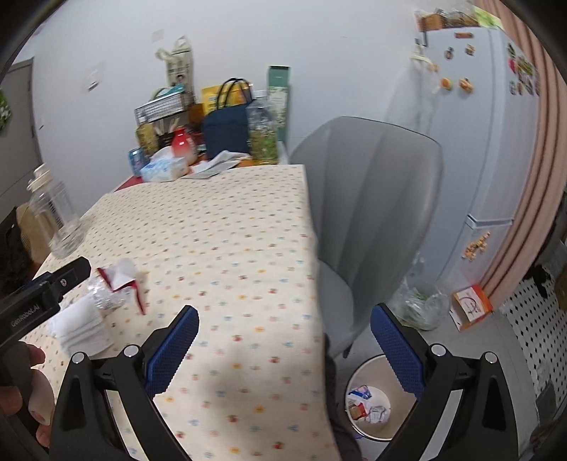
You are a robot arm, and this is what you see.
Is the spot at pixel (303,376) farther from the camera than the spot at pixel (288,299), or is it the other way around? Measured from the camera, the farther of the spot at pixel (303,376) and the spot at pixel (288,299) is the spot at pixel (288,299).
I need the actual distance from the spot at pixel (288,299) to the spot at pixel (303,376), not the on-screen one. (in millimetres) The 3D distance between the spot at pixel (288,299) and the spot at pixel (303,376) comes to 95 millimetres.
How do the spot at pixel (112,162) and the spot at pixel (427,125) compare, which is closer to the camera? Of the spot at pixel (427,125) and the spot at pixel (112,162), the one nearer the lens is the spot at pixel (427,125).
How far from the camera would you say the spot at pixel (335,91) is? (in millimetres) The distance between the lens and the spot at pixel (335,91) is 826 millimetres.
